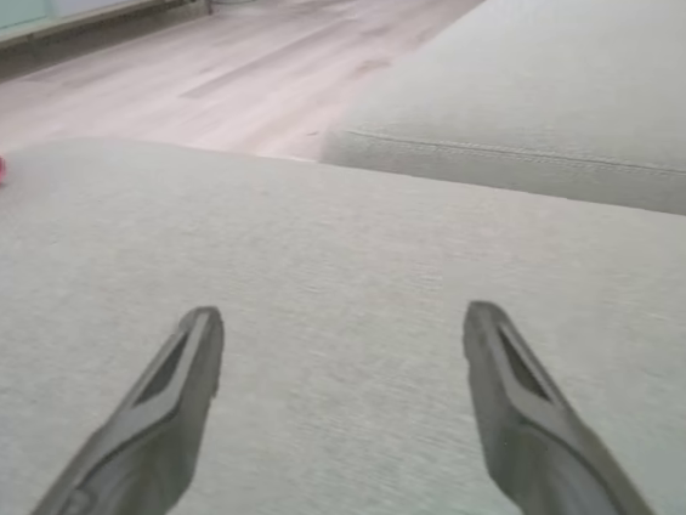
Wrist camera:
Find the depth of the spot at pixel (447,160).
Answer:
22.3 in
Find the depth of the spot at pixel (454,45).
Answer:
30.2 in
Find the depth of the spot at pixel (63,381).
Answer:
9.5 in
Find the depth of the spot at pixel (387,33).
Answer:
99.2 in
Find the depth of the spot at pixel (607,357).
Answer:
9.0 in
